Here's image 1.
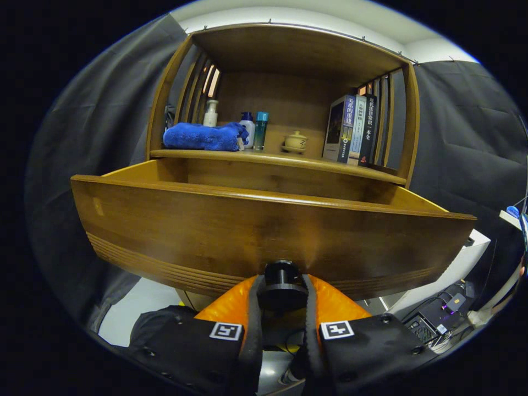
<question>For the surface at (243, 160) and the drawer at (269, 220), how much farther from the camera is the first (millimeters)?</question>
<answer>180</answer>
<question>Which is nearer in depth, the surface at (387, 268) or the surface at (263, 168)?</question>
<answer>surface at (387, 268)</answer>
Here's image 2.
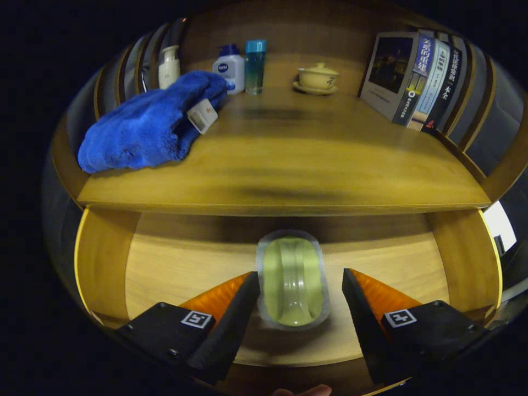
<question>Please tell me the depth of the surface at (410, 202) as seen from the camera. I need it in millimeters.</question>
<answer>106</answer>
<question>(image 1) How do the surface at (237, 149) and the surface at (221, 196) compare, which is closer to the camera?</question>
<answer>surface at (221, 196)</answer>
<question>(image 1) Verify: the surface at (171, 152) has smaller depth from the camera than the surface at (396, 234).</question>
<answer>no</answer>
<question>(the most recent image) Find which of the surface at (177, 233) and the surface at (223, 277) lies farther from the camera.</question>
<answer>surface at (177, 233)</answer>
